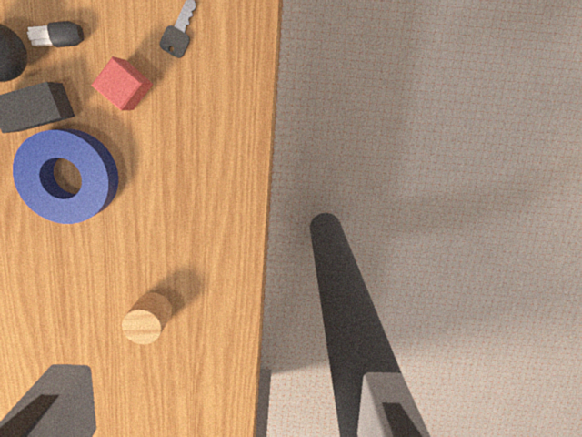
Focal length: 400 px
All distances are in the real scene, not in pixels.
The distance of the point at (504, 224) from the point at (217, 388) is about 41.0 in.
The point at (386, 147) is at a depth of 43.0 in.
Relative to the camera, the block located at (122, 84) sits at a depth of 11.0 in.
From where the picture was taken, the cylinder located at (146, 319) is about 12.7 in away.
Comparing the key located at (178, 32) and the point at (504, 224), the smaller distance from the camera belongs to the key located at (178, 32).
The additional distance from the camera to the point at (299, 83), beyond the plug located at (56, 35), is 30.2 in.
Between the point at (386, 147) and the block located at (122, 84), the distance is 35.6 in.
